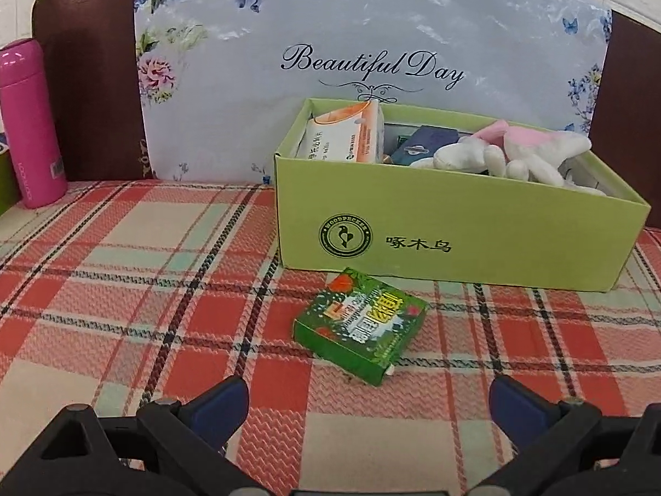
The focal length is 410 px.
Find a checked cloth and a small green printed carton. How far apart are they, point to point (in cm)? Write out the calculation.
Checked cloth: pixel (122, 296), depth ≈ 25.4 cm
Small green printed carton: pixel (360, 323), depth ≈ 23.5 cm
Offset across the image ≈ 17.2 cm
Depth offset = 25.4 - 23.5 = 1.9 cm
Total distance = sqrt(offset across the image^2 + depth offset^2) = sqrt(17.2^2 + 1.9^2) = 17.3 cm
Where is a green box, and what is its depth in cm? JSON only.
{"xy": [426, 224], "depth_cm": 26.9}
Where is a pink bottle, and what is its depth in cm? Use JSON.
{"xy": [49, 187], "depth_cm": 35.4}
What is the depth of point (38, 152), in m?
0.33
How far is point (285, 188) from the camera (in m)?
0.25
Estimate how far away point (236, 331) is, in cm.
24.5
